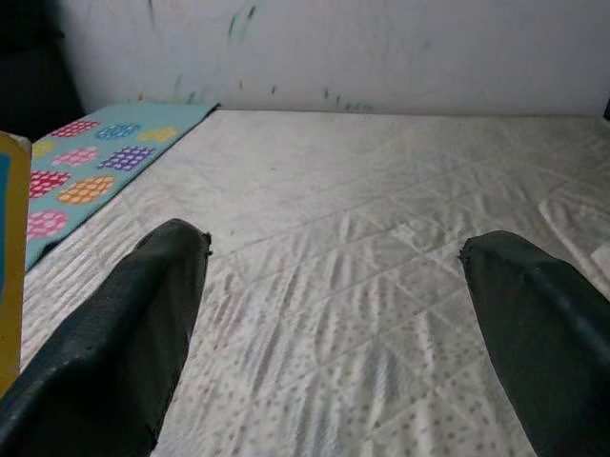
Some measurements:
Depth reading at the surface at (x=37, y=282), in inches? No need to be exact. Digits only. 26
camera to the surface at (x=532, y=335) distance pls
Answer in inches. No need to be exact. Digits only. 3
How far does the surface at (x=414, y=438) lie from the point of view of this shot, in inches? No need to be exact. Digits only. 17
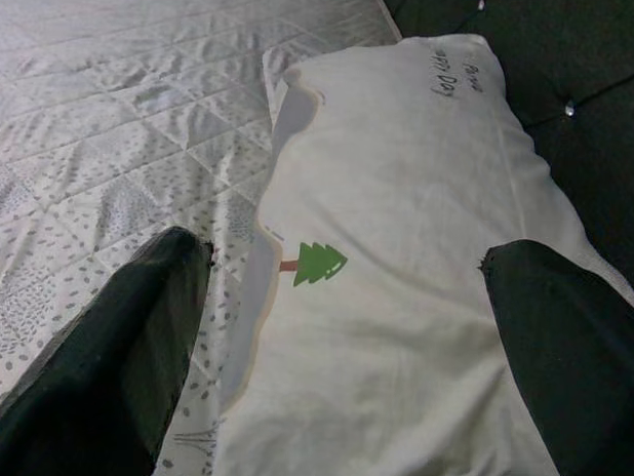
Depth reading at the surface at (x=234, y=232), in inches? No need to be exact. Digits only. 20
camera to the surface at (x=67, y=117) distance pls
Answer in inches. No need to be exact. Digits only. 24
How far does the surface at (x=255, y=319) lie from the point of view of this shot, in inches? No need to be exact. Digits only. 13
